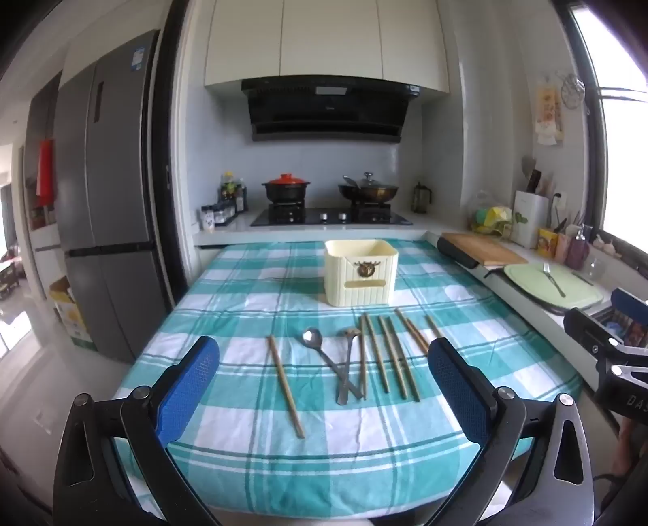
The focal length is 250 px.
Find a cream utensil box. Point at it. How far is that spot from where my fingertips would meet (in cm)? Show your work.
Where the fingertips would meet: pixel (321, 333), depth ≈ 13.1 cm
Cream utensil box: pixel (359, 267), depth ≈ 54.0 cm
Forward = object depth − fingertip depth = 54.0 − 13.1 = 40.9 cm
Right of the fingertips ≈ 8.0 cm
Down from the fingertips ≈ -3.5 cm
Straight-line distance = √(forward² + right² + down²) = √(40.9² + 8.0² + (-3.5)²) = 41.8 cm
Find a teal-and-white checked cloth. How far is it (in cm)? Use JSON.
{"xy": [383, 453], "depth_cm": 23.9}
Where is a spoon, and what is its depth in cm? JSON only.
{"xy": [311, 338], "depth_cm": 44.7}
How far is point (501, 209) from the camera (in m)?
0.87
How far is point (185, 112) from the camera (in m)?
0.77
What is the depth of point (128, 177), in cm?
79.3
